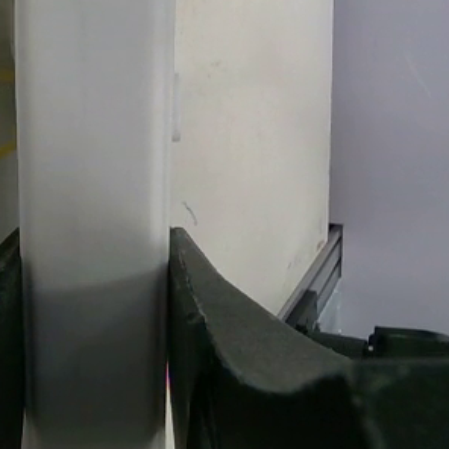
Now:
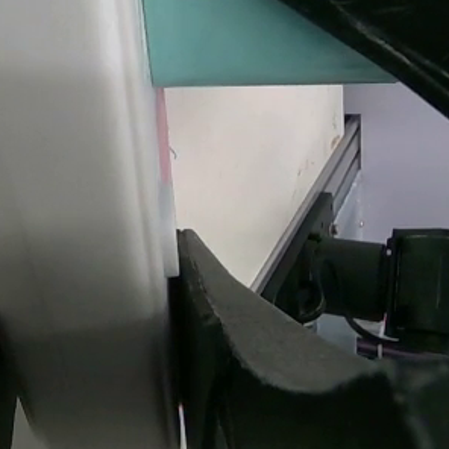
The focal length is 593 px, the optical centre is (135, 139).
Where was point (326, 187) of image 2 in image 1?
[312, 285]
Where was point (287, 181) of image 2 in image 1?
[279, 270]
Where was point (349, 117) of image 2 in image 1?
[333, 226]
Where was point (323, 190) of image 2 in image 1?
[309, 288]
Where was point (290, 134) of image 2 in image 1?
[284, 227]
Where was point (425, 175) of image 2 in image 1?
[401, 287]
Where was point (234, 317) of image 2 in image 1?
on the gripper
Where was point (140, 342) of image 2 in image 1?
moved
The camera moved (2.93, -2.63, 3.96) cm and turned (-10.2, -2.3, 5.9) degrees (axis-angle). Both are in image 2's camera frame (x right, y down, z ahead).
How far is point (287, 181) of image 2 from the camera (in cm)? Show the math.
In image 1: (279, 270)
Lens distortion: small
Without the rotation = (279, 270) rotated by (10.2, 2.3, -5.9) degrees = (308, 147)
Shift in y = 147 - 181 = -34 px
Pixels from centre = 147 - 139 = 8 px
Depth = (focal length * move down - pixels from centre * move ahead) / shift = (593 * (-2.63) - 8 * 3.96) / (-34) = (-1559.59 - 31.68) / (-34) = -1591.27 / (-34) = 46.8 cm
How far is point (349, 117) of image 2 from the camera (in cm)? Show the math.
In image 1: (333, 226)
Lens distortion: small
Without the rotation = (333, 226) rotated by (10.2, 2.3, -5.9) degrees = (361, 98)
Shift in y = 98 - 117 = -19 px
Pixels from centre = 98 - 139 = -41 px
Depth = (focal length * move down - pixels from centre * move ahead) / shift = (593 * (-2.63) - (-41) * 3.96) / (-19) = (-1559.59 - (-162.36)) / (-19) = -1397.23 / (-19) = 73.5 cm
